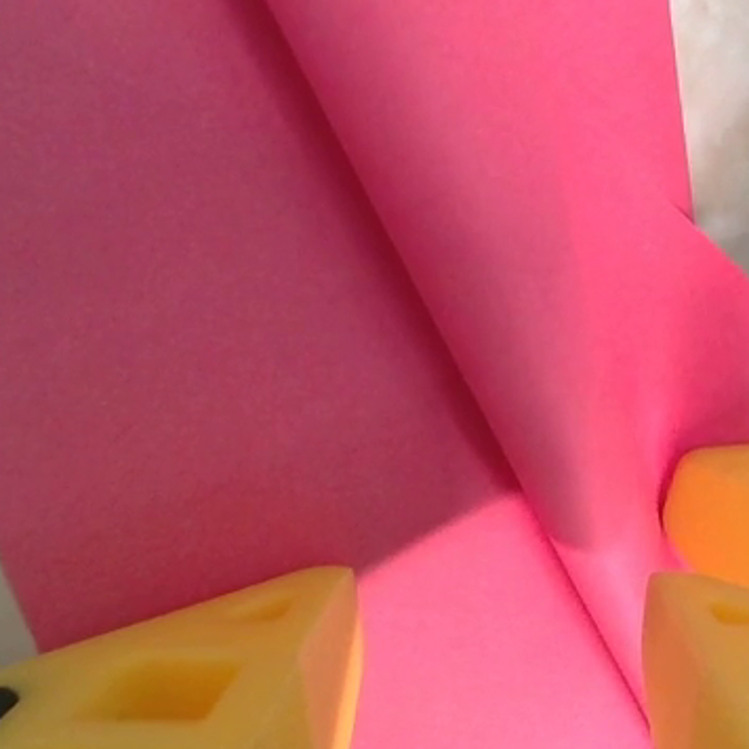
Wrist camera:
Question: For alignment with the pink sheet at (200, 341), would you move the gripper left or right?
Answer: left

